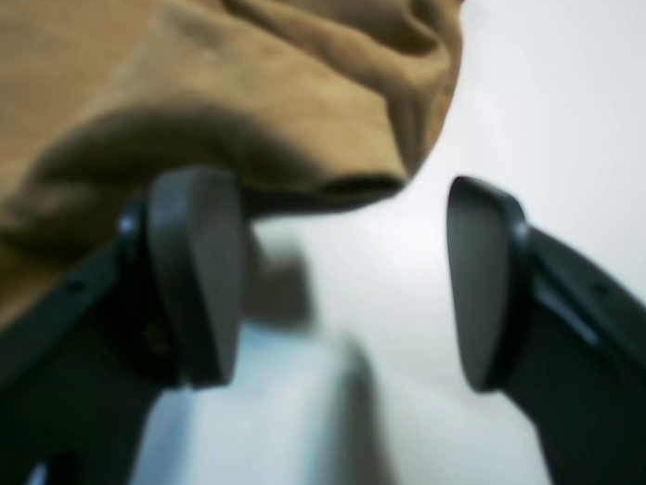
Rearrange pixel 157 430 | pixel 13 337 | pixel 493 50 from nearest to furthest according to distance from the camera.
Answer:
1. pixel 13 337
2. pixel 157 430
3. pixel 493 50

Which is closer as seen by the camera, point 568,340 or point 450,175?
point 568,340

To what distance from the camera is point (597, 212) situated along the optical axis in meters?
0.174

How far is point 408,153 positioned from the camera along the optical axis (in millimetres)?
168

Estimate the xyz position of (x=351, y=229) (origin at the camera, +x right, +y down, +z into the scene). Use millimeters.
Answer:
(9, -4, 162)

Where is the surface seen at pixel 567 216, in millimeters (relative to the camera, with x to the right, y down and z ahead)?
(84, -9, 172)

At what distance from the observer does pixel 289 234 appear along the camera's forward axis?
0.159 m

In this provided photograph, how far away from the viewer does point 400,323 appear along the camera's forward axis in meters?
0.154

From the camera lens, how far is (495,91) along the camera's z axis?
0.612 ft

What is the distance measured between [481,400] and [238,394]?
0.232ft

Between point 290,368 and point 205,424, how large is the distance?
0.027 metres

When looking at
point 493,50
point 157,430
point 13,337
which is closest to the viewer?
point 13,337

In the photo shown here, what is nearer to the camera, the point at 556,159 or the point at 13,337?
the point at 13,337

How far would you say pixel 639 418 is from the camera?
0.197 feet

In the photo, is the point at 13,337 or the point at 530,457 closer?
the point at 13,337

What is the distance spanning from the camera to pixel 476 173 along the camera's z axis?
0.174 metres

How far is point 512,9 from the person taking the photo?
201mm

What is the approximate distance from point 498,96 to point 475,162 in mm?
31

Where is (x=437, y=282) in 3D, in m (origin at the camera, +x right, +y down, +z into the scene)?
(0.036, 0.013, 0.159)

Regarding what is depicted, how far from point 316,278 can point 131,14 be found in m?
0.116

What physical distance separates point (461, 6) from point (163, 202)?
0.165 m

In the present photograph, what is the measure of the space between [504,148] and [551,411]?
120 mm

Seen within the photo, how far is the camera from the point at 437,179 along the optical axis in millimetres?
171
